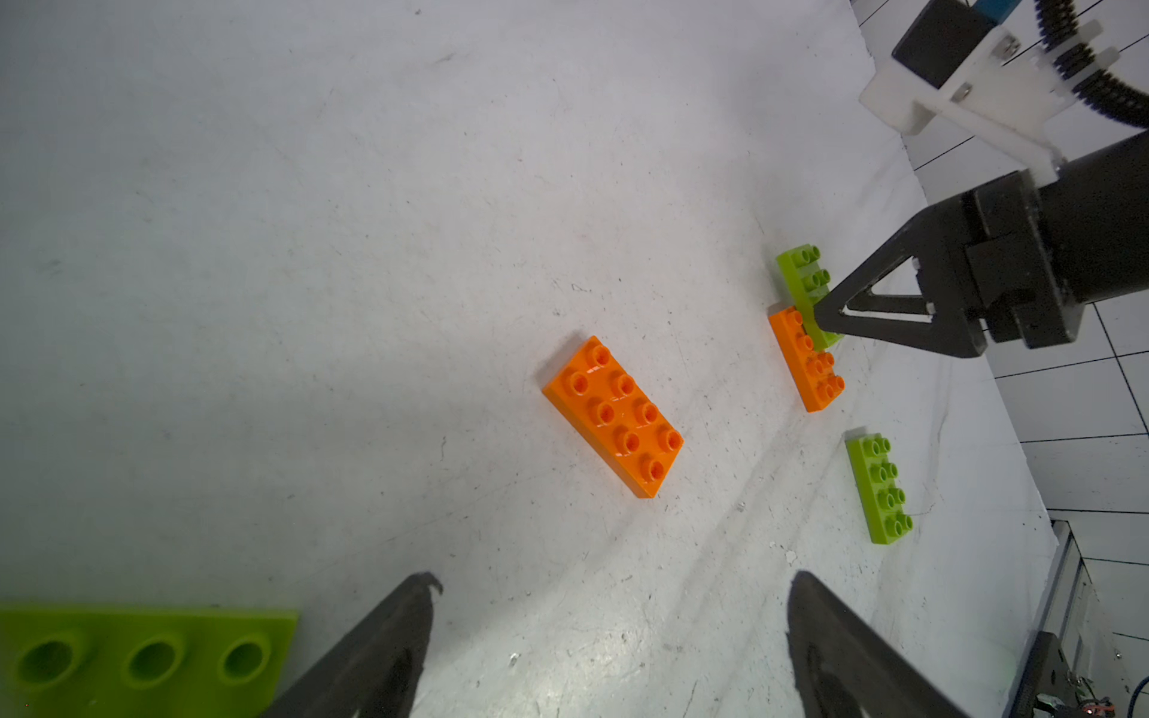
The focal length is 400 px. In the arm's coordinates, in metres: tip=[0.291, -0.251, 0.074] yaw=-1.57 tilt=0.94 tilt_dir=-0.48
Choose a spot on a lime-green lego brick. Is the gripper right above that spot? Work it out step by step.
Lime-green lego brick: at (868, 450)
Going straight down, the gripper lands at: (502, 561)
Offset right in the picture ≈ 0.244 m
Offset up in the picture ≈ 0.050 m
Picture right, in the arm's axes = (cos(yaw), sin(yaw)) = (cos(-1.57), sin(-1.57)) = (0.001, -1.000)
Picture up, in the arm's axes = (-sin(yaw), cos(yaw)) = (1.000, 0.001)
Move = offset right × picture right + offset up × picture up = 0.244 × (0.001, -1.000) + 0.050 × (1.000, 0.001) = (0.050, -0.244) m
New position = tip + move = (0.291, -0.251) + (0.050, -0.244) = (0.341, -0.495) m
Distance to move = √(0.050² + (-0.244)²) = 0.249 m
Lined up (within 0.02 m)? 0.249 ≥ 0.02, so no
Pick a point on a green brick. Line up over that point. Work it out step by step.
Green brick: at (808, 280)
Going straight down, the gripper lands at: (502, 561)
Offset right in the picture ≈ 0.188 m
Offset up in the picture ≈ 0.147 m
Picture right, in the arm's axes = (cos(yaw), sin(yaw)) = (cos(-1.57), sin(-1.57)) = (0.001, -1.000)
Picture up, in the arm's axes = (-sin(yaw), cos(yaw)) = (1.000, 0.001)
Move = offset right × picture right + offset up × picture up = 0.188 × (0.001, -1.000) + 0.147 × (1.000, 0.001) = (0.147, -0.188) m
New position = tip + move = (0.291, -0.251) + (0.147, -0.188) = (0.438, -0.439) m
Distance to move = √(0.147² + (-0.188)²) = 0.239 m
Lined up before moving (within 0.02 m)? 0.239 ≥ 0.02, so no
